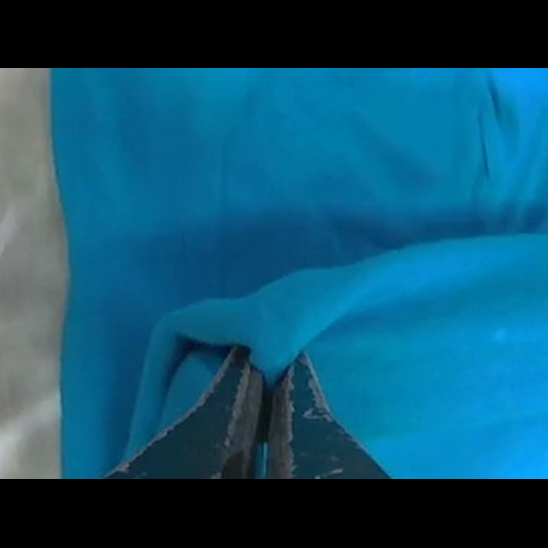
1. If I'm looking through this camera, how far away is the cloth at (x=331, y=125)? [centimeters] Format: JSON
{"estimate_cm": 26.7}
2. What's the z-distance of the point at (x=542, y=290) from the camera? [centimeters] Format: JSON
{"estimate_cm": 20.9}
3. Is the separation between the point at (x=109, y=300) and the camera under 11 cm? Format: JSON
{"estimate": false}
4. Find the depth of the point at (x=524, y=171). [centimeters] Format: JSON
{"estimate_cm": 31.8}
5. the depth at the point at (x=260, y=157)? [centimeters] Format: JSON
{"estimate_cm": 25.7}
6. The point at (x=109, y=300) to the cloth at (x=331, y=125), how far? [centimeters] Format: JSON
{"estimate_cm": 9.4}
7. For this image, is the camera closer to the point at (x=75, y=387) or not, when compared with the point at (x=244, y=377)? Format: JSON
{"estimate": false}
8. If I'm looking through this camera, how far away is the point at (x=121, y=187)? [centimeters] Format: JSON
{"estimate_cm": 23.6}
